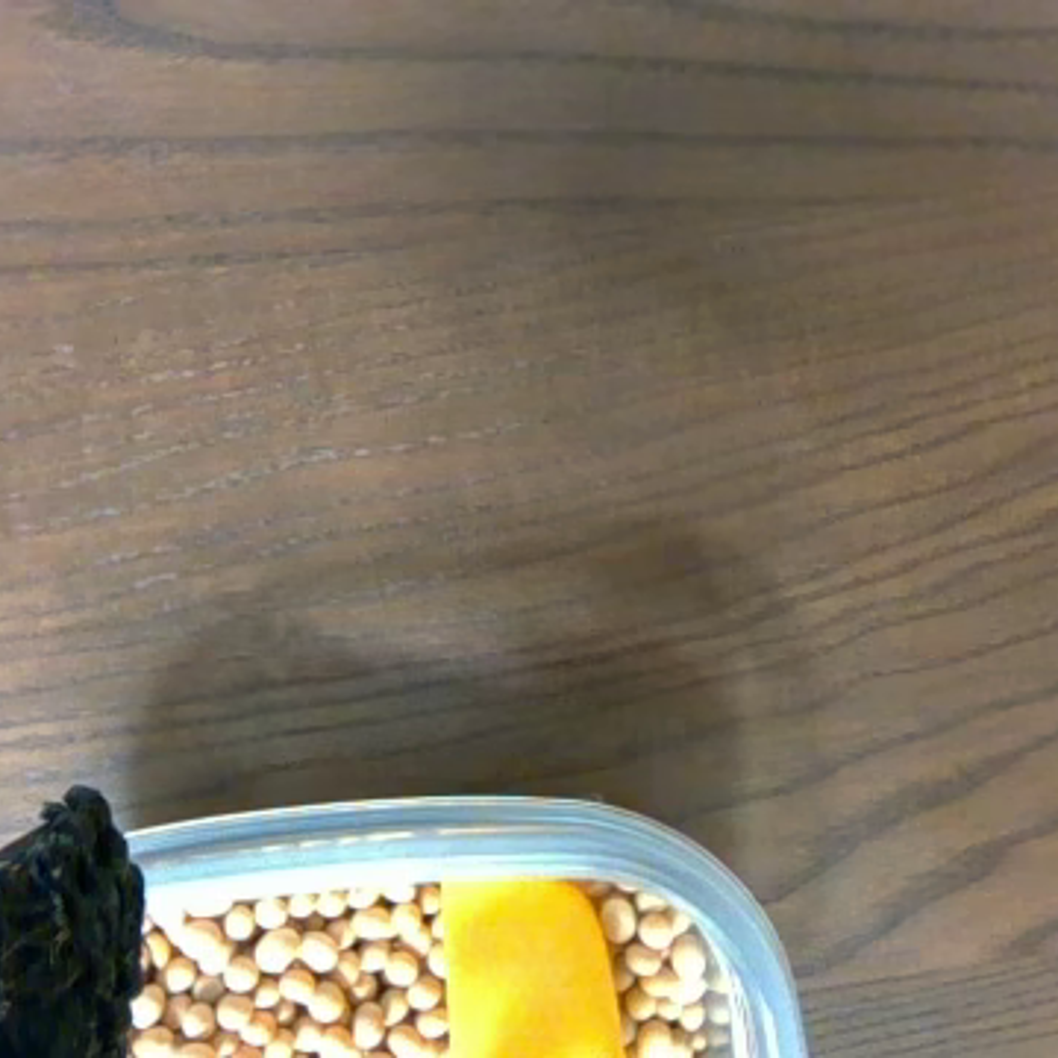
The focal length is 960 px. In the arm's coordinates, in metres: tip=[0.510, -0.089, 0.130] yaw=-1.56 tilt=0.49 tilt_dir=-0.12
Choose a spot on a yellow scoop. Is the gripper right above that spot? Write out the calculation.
Yellow scoop: pixel (527, 956)
Spot straight below the gripper: (545, 698)
Error right in the image ≈ -0.004 m
Error up in the image ≈ -0.038 m
Image right, in the arm's axes = (cos(yaw), sin(yaw)) = (cos(-1.56), sin(-1.56)) = (0.011, -1.000)
Image up, in the arm's axes = (-sin(yaw), cos(yaw)) = (1.000, 0.011)
Move = error right × image right + error up × image up = -0.004 × (0.011, -1.000) + (-0.038) × (1.000, 0.011) = (-0.038, 0.004) m
Goal = tip + move = (0.510, -0.089) + (-0.038, 0.004) = (0.472, -0.085) m
Length of the move = √((-0.038)² + 0.004²) = 0.038 m
Lined up (within 0.02 m)? 0.038 ≥ 0.02, so no
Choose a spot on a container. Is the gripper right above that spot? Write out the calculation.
Container: pixel (430, 839)
Spot straight below the gripper: (545, 698)
Error right in the image ≈ -0.021 m
Error up in the image ≈ -0.015 m
Image right, in the arm's axes = (cos(yaw), sin(yaw)) = (cos(-1.56), sin(-1.56)) = (0.011, -1.000)
Image up, in the arm's axes = (-sin(yaw), cos(yaw)) = (1.000, 0.011)
Move = error right × image right + error up × image up = -0.021 × (0.011, -1.000) + (-0.015) × (1.000, 0.011) = (-0.015, 0.021) m
Goal = tip + move = (0.510, -0.089) + (-0.015, 0.021) = (0.495, -0.068) m
Length of the move = √((-0.015)² + 0.021²) = 0.026 m
Lined up (within 0.02 m)? 0.026 ≥ 0.02, so no
